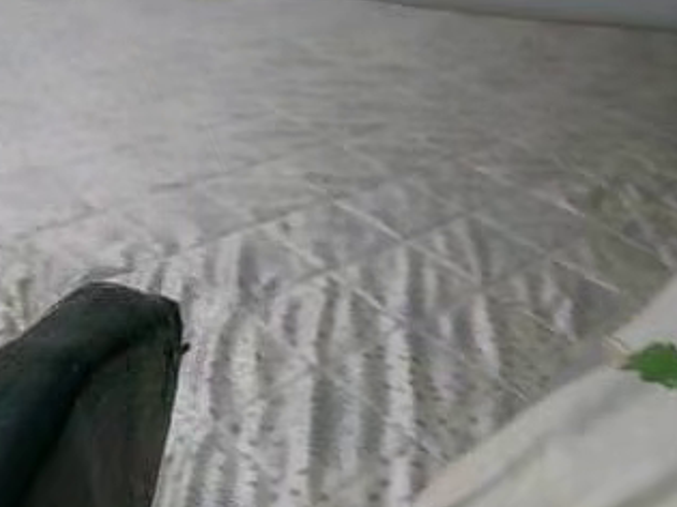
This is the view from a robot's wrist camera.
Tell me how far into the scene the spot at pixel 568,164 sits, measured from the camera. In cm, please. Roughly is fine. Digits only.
96
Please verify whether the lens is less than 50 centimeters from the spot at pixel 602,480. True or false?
true
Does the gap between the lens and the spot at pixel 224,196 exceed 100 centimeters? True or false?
false
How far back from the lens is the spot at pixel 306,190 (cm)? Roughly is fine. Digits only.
86
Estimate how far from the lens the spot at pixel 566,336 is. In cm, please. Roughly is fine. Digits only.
70
